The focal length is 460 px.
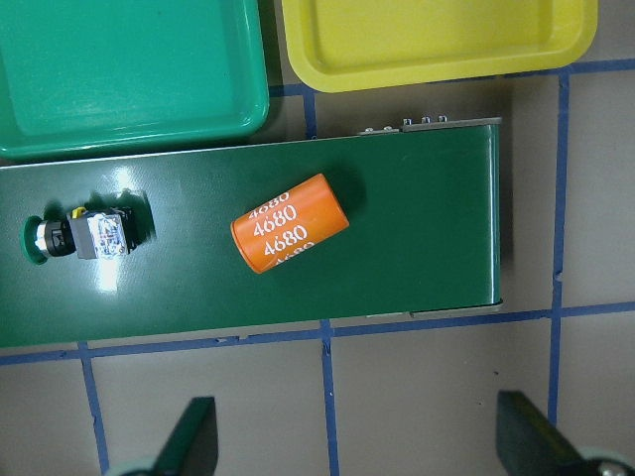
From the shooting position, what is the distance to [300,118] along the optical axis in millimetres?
424

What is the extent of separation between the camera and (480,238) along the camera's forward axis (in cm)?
38.0

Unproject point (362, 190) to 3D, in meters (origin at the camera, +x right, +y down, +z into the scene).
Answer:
(0.034, -0.038, 0.368)

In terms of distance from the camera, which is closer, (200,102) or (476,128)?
(476,128)

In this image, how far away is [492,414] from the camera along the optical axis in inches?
19.48

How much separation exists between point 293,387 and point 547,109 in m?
0.368

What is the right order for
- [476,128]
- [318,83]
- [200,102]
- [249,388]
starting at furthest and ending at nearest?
[249,388] → [200,102] → [318,83] → [476,128]

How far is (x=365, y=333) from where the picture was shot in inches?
18.46

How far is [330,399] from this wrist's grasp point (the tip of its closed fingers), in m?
0.342

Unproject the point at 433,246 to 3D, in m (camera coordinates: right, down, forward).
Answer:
(0.093, 0.007, 0.380)

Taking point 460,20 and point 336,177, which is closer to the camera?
point 336,177

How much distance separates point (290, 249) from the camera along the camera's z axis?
0.344 meters

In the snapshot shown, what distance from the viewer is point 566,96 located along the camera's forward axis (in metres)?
0.427

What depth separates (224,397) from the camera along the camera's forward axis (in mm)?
480

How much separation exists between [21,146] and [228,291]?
0.223 metres

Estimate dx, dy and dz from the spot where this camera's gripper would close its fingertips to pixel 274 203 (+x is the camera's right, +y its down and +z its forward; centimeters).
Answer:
(-4.6, -8.3, 18.5)

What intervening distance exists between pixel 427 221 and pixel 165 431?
0.350 m

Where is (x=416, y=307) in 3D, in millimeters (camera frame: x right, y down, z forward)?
(81, 59, 389)

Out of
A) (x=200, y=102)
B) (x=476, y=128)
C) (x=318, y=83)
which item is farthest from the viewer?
(x=200, y=102)

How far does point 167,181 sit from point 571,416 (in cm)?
48.1

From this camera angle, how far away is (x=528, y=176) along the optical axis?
44.2 cm

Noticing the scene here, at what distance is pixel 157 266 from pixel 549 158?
1.213ft

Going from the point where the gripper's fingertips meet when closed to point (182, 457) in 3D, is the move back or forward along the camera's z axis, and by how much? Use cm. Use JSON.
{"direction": "back", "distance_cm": 4.9}

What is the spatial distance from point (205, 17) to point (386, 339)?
0.348 meters

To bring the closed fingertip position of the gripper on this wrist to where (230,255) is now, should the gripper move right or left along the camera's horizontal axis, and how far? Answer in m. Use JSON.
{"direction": "left", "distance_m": 0.084}

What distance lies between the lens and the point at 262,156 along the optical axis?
14.20 inches

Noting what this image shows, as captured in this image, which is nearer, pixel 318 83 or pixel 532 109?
pixel 318 83
